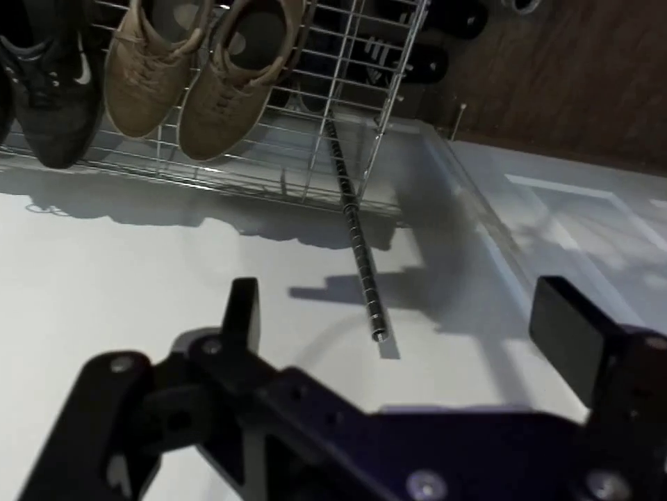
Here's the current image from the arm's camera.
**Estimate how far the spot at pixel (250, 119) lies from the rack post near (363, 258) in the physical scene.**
Close to 25 cm.

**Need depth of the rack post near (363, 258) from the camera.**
Maybe 74 cm.

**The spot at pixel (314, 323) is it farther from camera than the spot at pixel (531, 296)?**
No

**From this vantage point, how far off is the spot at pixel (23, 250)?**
About 65 cm.

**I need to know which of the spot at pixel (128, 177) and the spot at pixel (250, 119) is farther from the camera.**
The spot at pixel (128, 177) is the more distant one.

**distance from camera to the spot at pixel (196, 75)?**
Roughly 68 cm.

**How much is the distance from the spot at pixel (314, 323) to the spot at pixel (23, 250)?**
About 39 cm, straight-line.

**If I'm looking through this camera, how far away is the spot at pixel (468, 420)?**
Depth: 10 cm.

